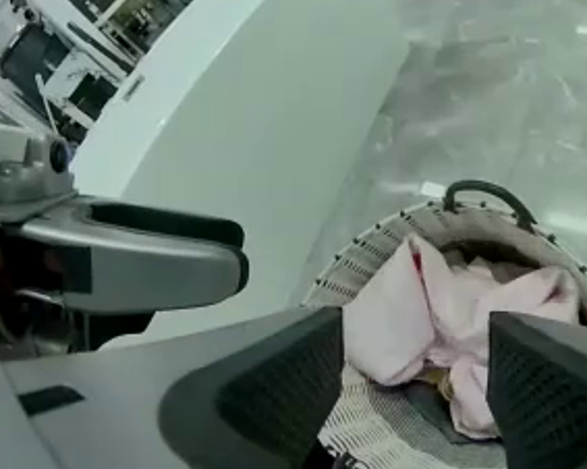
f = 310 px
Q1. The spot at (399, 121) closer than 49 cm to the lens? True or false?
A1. false

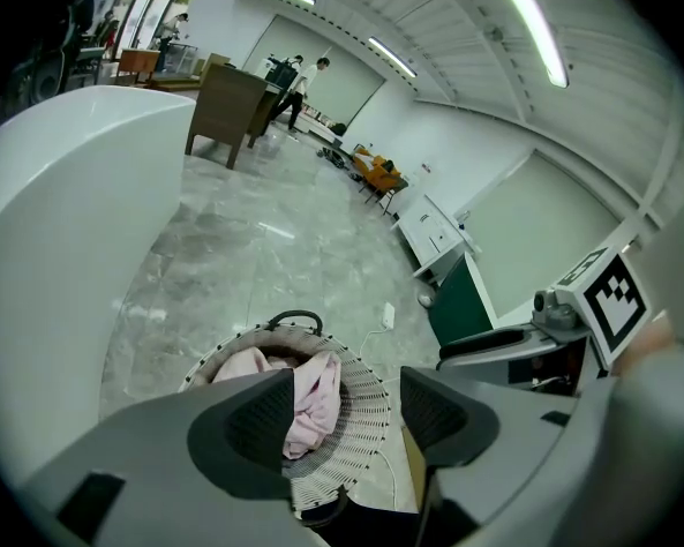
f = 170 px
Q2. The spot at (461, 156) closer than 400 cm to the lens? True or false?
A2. true

